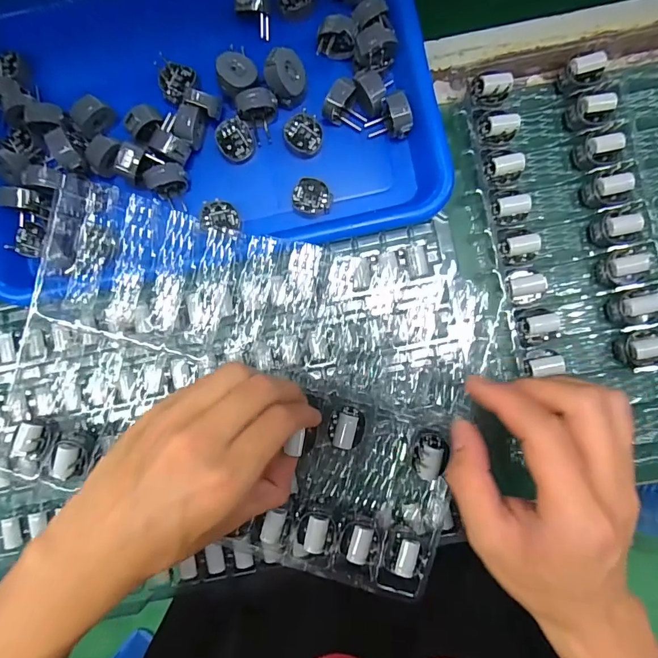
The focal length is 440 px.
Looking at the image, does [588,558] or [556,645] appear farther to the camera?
[556,645]

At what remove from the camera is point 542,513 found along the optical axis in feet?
0.63

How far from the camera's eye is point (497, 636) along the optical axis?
29.1 centimetres

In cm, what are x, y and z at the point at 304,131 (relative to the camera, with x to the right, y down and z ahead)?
(-1.7, -14.1, 31.2)

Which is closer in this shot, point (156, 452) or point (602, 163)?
point (156, 452)

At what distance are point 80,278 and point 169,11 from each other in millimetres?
256

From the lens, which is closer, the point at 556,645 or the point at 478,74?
the point at 556,645

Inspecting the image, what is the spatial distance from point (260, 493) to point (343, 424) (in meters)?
0.07

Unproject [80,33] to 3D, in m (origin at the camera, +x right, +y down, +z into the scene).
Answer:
(-0.205, -0.244, 0.361)

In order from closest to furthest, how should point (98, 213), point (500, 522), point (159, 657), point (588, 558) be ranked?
point (588, 558) → point (500, 522) → point (98, 213) → point (159, 657)

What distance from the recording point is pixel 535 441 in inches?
7.60

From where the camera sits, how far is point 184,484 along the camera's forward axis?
0.654 ft

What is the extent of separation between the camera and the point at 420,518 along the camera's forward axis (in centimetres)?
29.1

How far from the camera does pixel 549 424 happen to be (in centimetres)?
19.2

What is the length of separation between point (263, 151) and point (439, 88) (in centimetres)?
13.8

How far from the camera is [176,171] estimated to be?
305 millimetres

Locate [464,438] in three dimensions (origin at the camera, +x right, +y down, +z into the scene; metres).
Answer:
(0.069, 0.056, 0.222)

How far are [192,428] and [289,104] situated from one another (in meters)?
0.24

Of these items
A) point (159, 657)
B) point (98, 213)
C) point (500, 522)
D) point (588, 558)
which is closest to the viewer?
point (588, 558)

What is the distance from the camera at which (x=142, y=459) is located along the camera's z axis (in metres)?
0.21

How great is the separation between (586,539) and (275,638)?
0.20 meters

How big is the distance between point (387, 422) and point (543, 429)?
0.12m

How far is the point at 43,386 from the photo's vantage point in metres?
0.31
